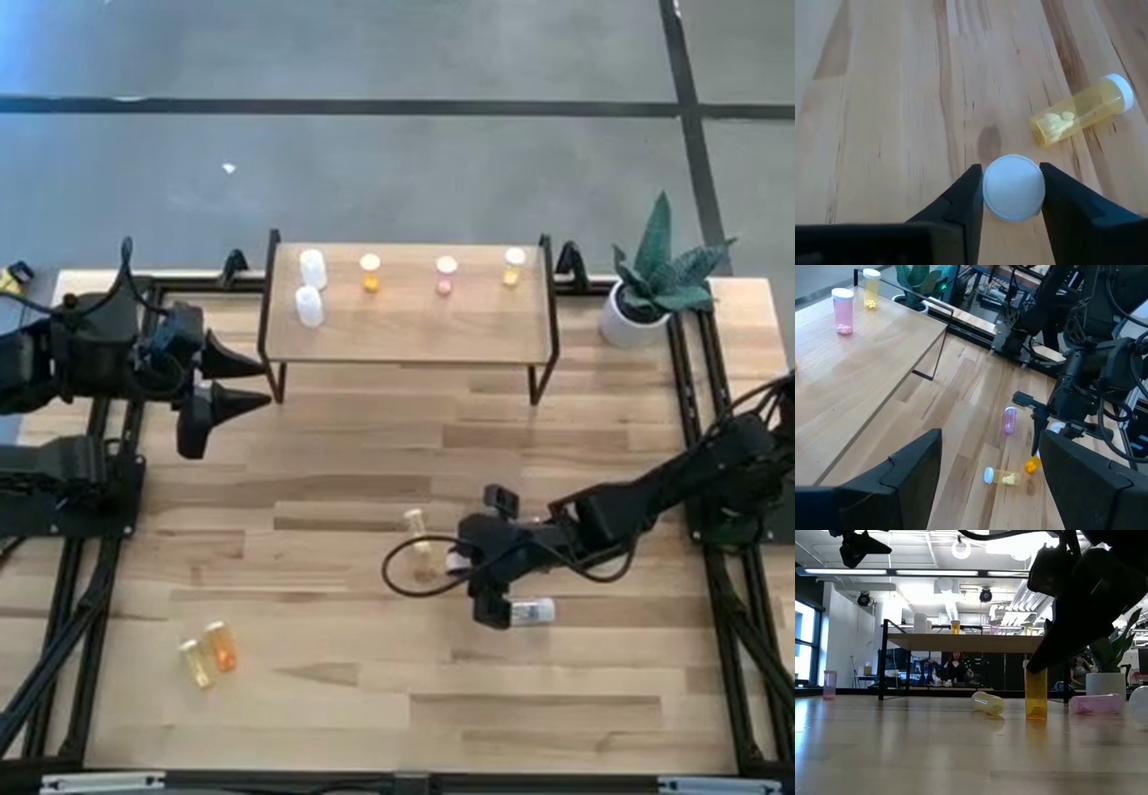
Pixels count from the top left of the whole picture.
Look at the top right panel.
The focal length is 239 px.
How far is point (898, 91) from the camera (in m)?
0.19
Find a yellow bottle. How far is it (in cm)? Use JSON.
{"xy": [1082, 114], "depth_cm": 16.5}
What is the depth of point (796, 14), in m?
0.24
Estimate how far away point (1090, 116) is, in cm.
16.3
